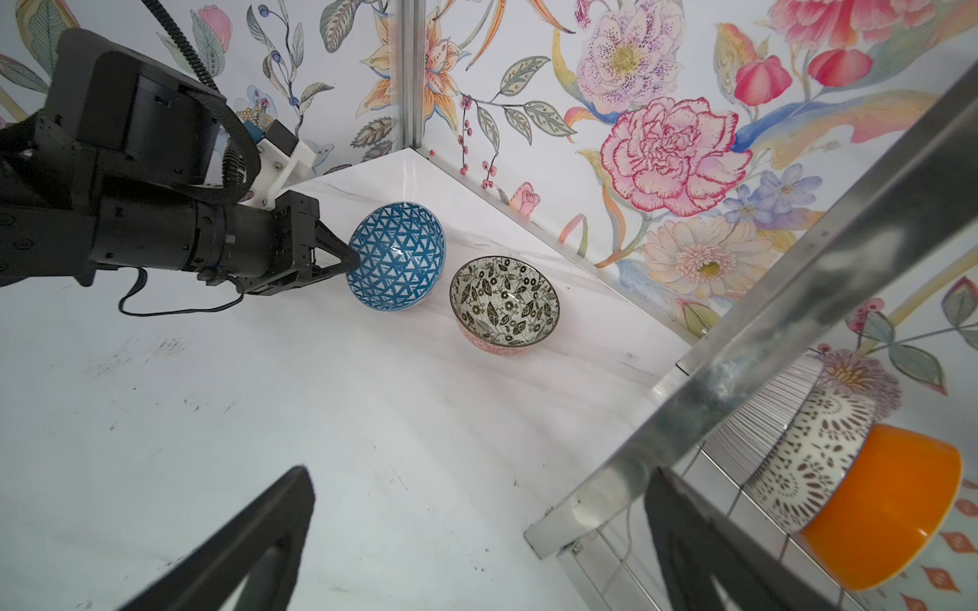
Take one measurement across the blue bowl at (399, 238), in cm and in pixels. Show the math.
True size ≈ 12.6 cm
Opposite edges: (396, 202), (396, 310)
Size in pixels = 310 - 202 = 108 px
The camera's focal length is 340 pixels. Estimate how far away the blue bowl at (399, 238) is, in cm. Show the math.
Distance from the camera = focal length * true size / size in pixels = 340 * 12.6 / 108 = 39.7 cm
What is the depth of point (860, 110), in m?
0.299
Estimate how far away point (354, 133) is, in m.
0.616
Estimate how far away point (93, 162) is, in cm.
17.7
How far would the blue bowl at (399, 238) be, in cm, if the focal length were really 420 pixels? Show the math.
Distance from the camera = focal length * true size / size in pixels = 420 * 12.6 / 108 = 49.0 cm
